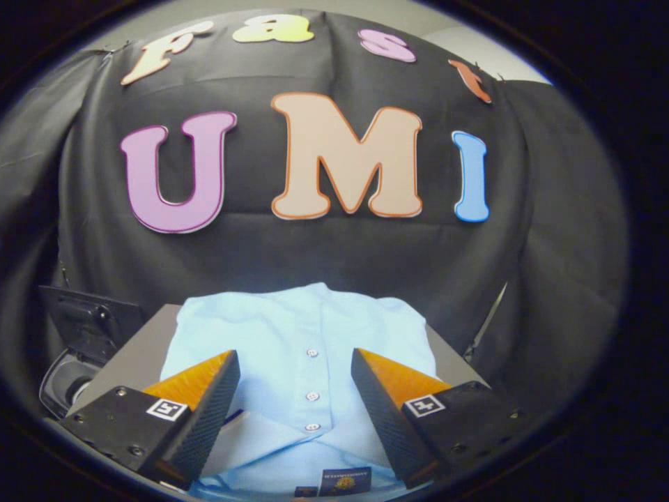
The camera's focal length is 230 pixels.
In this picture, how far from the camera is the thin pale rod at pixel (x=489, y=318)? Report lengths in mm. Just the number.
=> 616
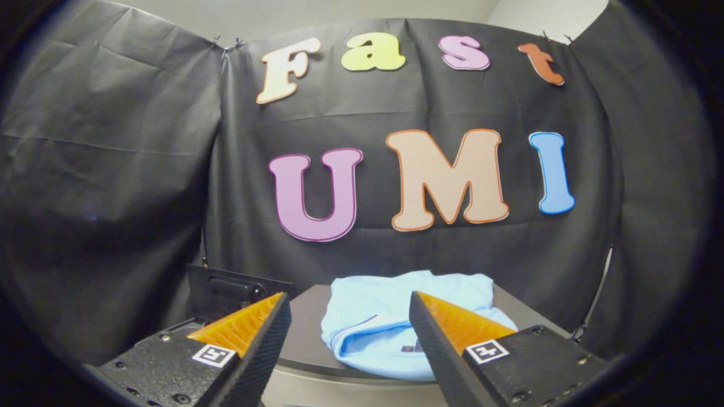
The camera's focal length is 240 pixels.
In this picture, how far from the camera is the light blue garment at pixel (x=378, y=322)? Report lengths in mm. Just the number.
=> 227
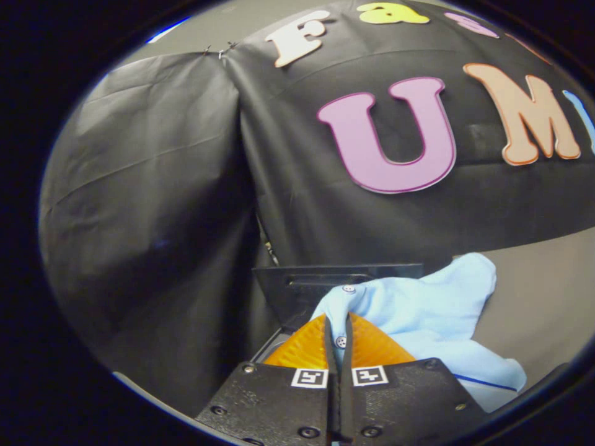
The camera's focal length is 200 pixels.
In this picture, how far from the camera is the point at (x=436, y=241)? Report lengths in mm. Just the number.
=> 372
